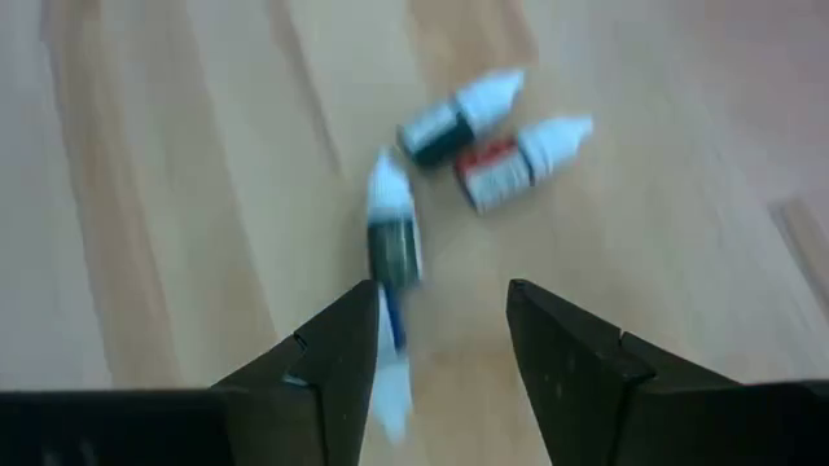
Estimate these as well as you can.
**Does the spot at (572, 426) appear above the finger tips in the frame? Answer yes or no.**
No.

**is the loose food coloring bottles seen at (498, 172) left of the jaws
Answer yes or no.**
no

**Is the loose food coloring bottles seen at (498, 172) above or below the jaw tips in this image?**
Above.

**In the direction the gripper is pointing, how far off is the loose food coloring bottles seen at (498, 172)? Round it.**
Roughly 0.04m.

